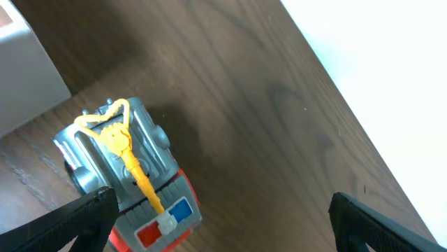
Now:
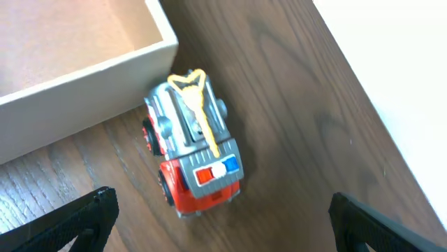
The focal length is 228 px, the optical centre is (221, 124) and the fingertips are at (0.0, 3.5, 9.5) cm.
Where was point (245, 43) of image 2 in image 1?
[173, 11]
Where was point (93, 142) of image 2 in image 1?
out of view
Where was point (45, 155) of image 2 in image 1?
out of view
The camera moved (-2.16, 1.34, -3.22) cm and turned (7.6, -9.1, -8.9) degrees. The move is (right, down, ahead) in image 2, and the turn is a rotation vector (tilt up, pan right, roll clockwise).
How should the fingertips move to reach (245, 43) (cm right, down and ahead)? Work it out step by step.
In image 1: (173, 11)
Lens distortion: small
Corrected for the turn = (173, 11) rotated by (-7.6, 9.1, 8.9) degrees = (226, 45)
Parallax in x = 226 - 245 = -19 px
Pixels from centre = 226 - 221 = 5 px
Depth = (focal length * move right - pixels from centre * move ahead) / parallax = (228 * (-2.16) - 5 * (-3.22)) / (-19) = (-492.48 - (-16.1)) / (-19) = -476.38 / (-19) = 25.1 cm
Right of the camera: about 2.7 cm
Down from the camera: about -9.1 cm
Offset = (right, down, depth) - fingertips = (2.7, -9.1, 25.1) - (0.0, 3.5, 9.5) = (2.7, -12.6, 15.6) cm
Is that point where the fingertips would close? no
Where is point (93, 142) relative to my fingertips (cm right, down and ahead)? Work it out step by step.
In image 1: out of view, so can't triangulate
Estimated depth: about 18.7 cm
Right of the camera = (x - centre x) * depth / focal length = (93 - 221) * 18.7 / 228 = -10.5 cm
Down from the camera = (y - centre y) * depth / focal length = (142 - 124) * 18.7 / 228 = 1.5 cm
Offset = (right, down, depth) - fingertips = (-10.5, 1.5, 18.7) - (0.0, 3.5, 9.5) = (-10.5, -2.0, 9.2) cm
Is that point where the fingertips would close? no
